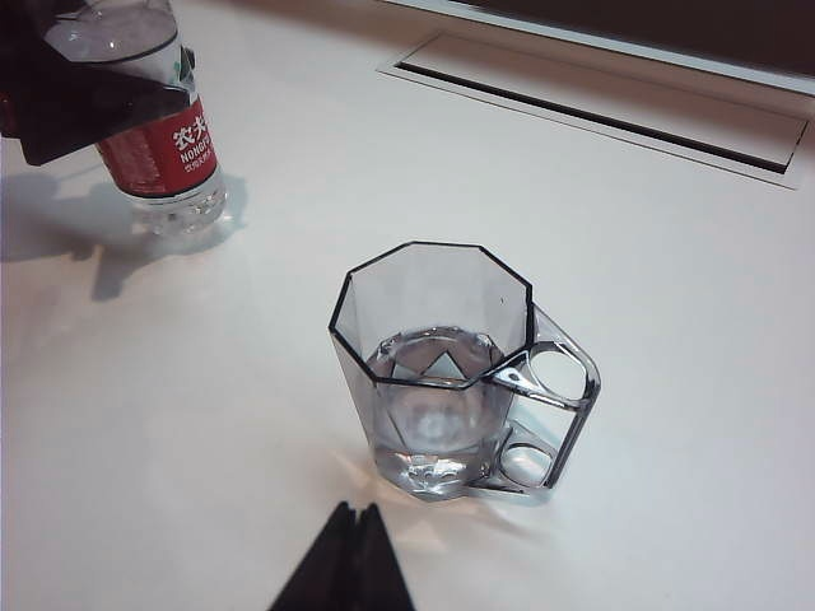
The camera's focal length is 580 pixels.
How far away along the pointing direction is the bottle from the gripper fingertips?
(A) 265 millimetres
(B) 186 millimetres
(A) 265 millimetres
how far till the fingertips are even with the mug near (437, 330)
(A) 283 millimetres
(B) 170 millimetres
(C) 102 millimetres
(B) 170 millimetres
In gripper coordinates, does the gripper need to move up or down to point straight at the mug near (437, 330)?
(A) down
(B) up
(A) down
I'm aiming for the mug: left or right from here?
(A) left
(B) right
(B) right
